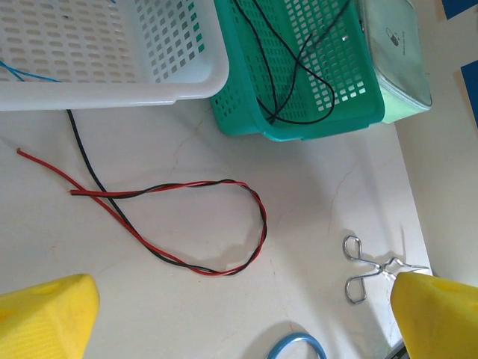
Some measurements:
> How far is the white basket located at (127, 52) from the tool's pointing line, up or down, in the wrist camera image (mm)? Digits only. Positive means up.
58
> How far ahead, along the approach direction, is the white basket located at (127, 52) from the gripper fingers (mm)? Digits only.
275
> Which way, and how far, should the hand shift sideways to be centered on the teal basket located at (340, 60) (mm)? Digits only. Count right as positive.
151
